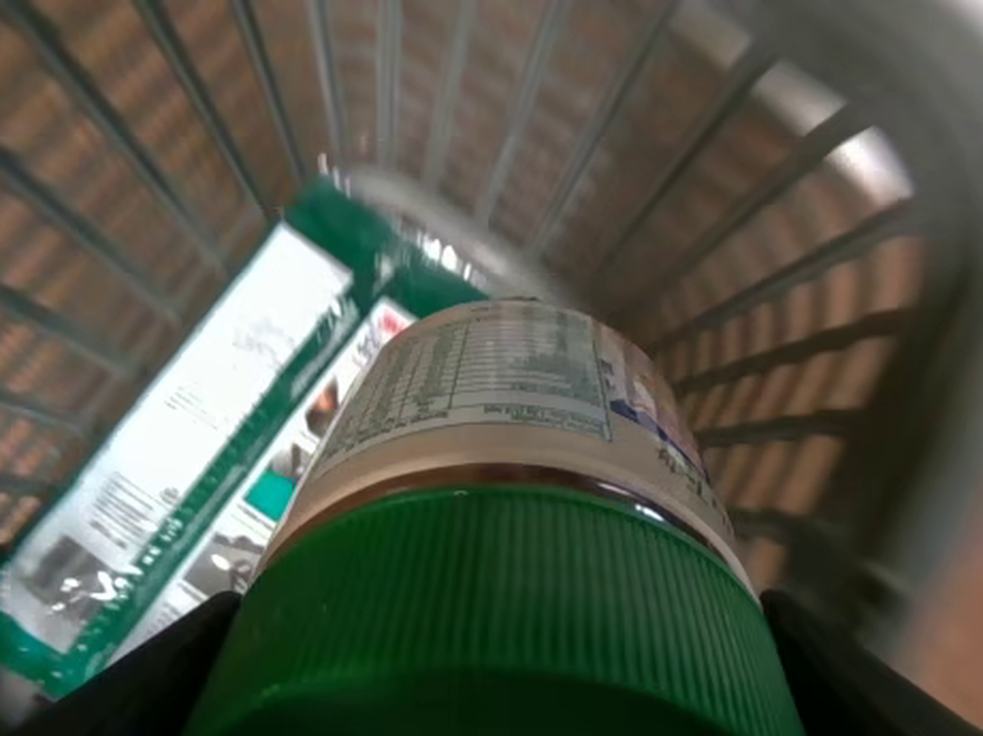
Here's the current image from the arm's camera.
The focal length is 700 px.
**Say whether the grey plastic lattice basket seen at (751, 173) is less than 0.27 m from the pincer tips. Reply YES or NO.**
YES

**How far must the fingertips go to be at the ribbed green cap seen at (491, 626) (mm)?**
37 mm

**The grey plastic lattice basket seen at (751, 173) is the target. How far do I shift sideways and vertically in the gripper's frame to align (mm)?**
right: 96 mm, up: 30 mm

